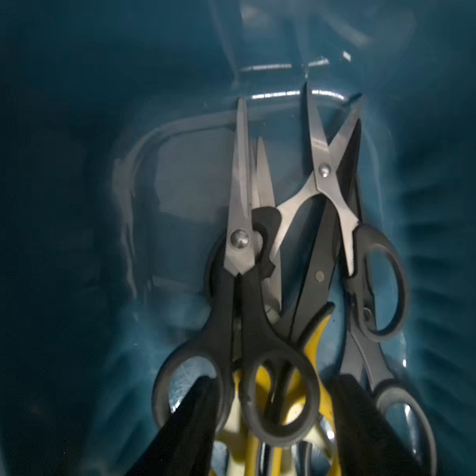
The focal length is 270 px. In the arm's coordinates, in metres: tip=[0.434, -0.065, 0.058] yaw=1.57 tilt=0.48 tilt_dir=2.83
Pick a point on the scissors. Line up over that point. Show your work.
Scissors: at (238, 300)
Going straight down, the gripper lands at: (266, 366)
Offset right in the image ≈ -0.011 m
Offset up in the image ≈ 0.026 m
Image right, in the arm's axes = (cos(yaw), sin(yaw)) = (cos(1.57), sin(1.57)) = (0.001, 1.000)
Image up, in the arm's axes = (-sin(yaw), cos(yaw)) = (-1.000, 0.001)
Move = offset right * image right + offset up * image up = -0.011 * (0.001, 1.000) + 0.026 * (-1.000, 0.001) = (-0.026, -0.011) m
New position = tip + move = (0.434, -0.065) + (-0.026, -0.011) = (0.408, -0.076) m
Distance to move = sqrt((-0.026)^2 + (-0.011)^2) = 0.028 m
Lined up to begin with (within 0.02 m)? 0.028 >= 0.02, so no
